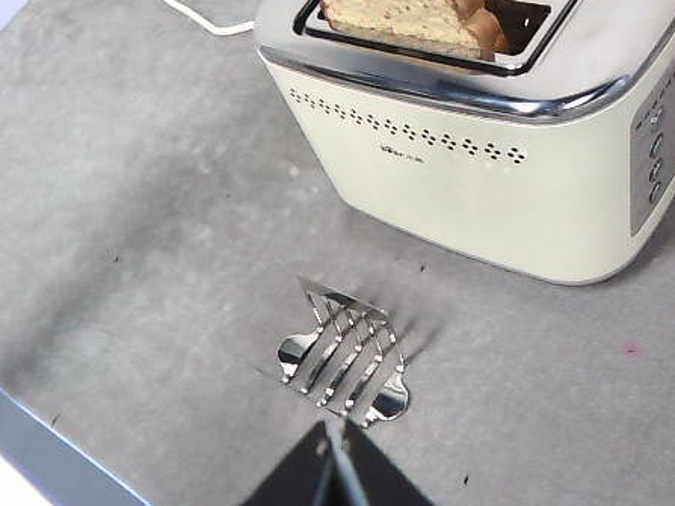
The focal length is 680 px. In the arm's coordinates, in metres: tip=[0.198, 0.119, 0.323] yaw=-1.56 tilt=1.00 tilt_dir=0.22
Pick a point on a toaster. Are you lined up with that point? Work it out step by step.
Toaster: at (505, 129)
Going straight down, the gripper lands: below the image
Error right in the image ~ 0.045 m
Error up in the image ~ 0.220 m
Image right, in the arm's axes = (cos(yaw), sin(yaw)) = (cos(-1.56), sin(-1.56)) = (0.011, -1.000)
Image up, in the arm's axes = (-sin(yaw), cos(yaw)) = (1.000, 0.011)
Move = error right * image right + error up * image up = 0.045 * (0.011, -1.000) + 0.220 * (1.000, 0.011) = (0.220, -0.043) m
New position = tip + move = (0.198, 0.119) + (0.220, -0.043) = (0.418, 0.076) m
Length of the move = sqrt(0.220**2 + (-0.043)**2) = 0.224 m
Lined up (within 0.02 m)? 0.224 >= 0.02, so no
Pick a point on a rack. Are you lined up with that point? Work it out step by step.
Rack: at (346, 351)
Going straight down, the gripper lands: below the image
Error right in the image ~ -0.085 m
Error up in the image ~ 0.211 m
Image right, in the arm's axes = (cos(yaw), sin(yaw)) = (cos(-1.56), sin(-1.56)) = (0.011, -1.000)
Image up, in the arm's axes = (-sin(yaw), cos(yaw)) = (1.000, 0.011)
Move = error right * image right + error up * image up = -0.085 * (0.011, -1.000) + 0.211 * (1.000, 0.011) = (0.210, 0.087) m
New position = tip + move = (0.198, 0.119) + (0.210, 0.087) = (0.408, 0.206) m
Length of the move = sqrt(0.210**2 + 0.087**2) = 0.227 m
Lined up (within 0.02 m)? 0.227 >= 0.02, so no
